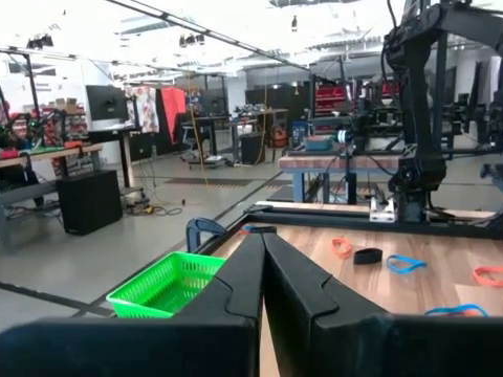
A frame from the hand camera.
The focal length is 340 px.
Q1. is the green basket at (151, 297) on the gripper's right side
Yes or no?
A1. no

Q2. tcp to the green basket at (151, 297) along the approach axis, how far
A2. roughly 31 centimetres

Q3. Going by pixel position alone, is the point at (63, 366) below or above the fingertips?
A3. below

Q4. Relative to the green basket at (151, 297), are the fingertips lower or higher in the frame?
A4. higher

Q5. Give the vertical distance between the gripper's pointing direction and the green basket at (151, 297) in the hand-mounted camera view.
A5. down by 26 centimetres

